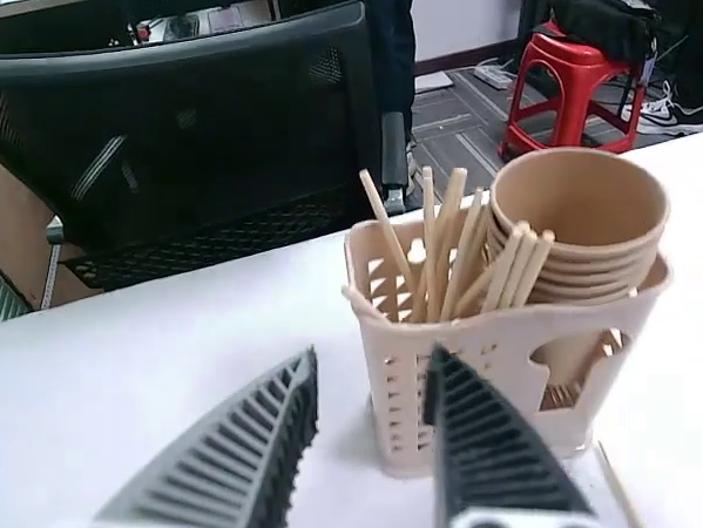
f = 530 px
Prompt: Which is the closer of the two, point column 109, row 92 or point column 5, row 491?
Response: point column 5, row 491

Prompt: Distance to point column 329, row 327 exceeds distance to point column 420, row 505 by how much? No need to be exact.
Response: 0.12 meters

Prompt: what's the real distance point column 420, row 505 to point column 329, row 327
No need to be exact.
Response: 0.17 meters

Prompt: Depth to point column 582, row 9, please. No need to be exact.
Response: 1.64 meters

